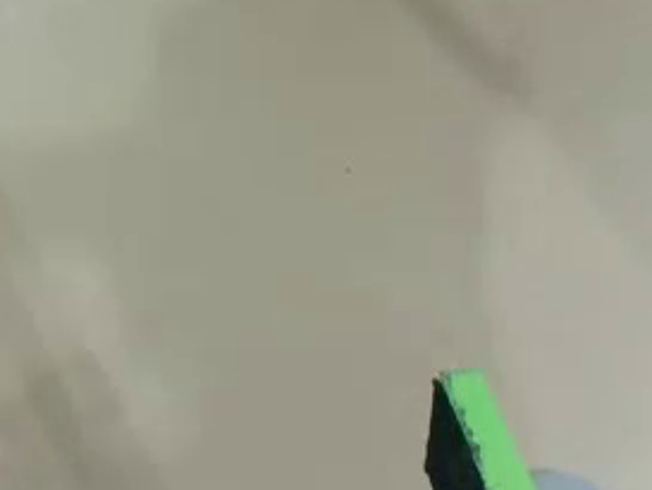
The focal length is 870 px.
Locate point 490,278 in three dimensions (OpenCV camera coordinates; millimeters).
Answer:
(51, 11, 264)

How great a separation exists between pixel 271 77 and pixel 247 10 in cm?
2.3

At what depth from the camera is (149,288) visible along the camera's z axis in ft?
0.857

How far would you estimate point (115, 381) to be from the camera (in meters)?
0.259

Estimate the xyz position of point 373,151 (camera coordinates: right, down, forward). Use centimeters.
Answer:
(1.5, -2.8, 26.5)

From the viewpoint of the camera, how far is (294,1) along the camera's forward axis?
0.876 feet

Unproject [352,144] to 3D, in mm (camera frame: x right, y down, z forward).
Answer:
(8, -31, 265)

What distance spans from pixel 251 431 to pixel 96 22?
139mm

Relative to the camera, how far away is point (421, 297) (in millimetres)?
263

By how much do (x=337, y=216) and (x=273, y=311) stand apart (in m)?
0.035

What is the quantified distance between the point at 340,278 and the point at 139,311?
0.204 ft

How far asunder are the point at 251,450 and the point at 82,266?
78 millimetres

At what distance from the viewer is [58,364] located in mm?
259

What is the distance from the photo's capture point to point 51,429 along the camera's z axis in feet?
0.847

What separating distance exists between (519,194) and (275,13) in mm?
96

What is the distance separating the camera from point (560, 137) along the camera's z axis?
267 mm

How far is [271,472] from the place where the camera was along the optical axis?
0.852 ft

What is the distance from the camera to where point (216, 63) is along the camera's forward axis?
10.45 inches
